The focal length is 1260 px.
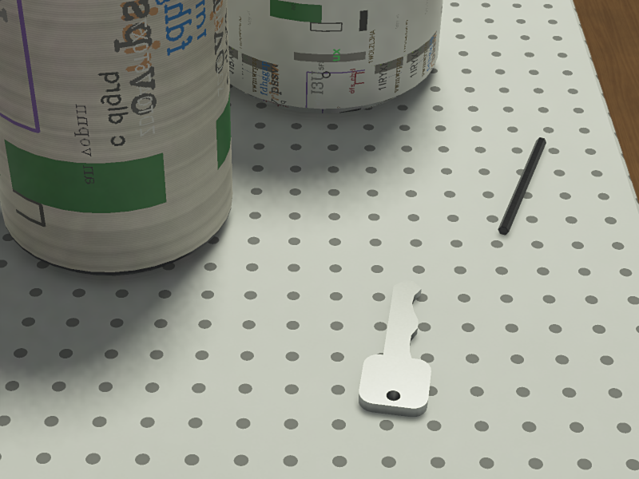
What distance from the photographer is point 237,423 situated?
34.2 centimetres

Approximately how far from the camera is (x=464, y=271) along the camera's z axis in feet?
1.289

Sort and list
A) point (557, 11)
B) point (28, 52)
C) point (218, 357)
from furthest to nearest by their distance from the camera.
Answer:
point (557, 11) → point (218, 357) → point (28, 52)

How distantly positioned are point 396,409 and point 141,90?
4.40 inches

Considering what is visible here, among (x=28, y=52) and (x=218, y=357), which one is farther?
(x=218, y=357)

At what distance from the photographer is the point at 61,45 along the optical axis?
0.331m

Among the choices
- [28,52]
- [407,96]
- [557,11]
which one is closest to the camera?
[28,52]

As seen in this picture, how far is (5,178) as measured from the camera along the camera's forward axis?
376 mm

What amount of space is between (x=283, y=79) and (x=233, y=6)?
31mm

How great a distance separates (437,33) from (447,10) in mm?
58

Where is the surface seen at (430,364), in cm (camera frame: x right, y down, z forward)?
(3.2, 3.6, 36.1)

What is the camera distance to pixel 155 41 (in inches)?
13.26

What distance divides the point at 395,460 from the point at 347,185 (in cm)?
12.1

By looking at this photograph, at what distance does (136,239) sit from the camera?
37.5 cm

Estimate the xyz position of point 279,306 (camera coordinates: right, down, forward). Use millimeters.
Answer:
(-12, 20, 379)

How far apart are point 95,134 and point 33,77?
0.023m

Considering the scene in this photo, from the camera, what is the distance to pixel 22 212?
0.378m

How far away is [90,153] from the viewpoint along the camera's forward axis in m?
0.353

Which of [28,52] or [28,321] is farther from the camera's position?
[28,321]

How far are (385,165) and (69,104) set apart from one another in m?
0.130

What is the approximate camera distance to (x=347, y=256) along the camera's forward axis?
0.397 metres

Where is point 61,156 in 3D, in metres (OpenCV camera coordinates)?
(-0.073, -0.024, 0.355)

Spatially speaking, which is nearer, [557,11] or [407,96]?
[407,96]
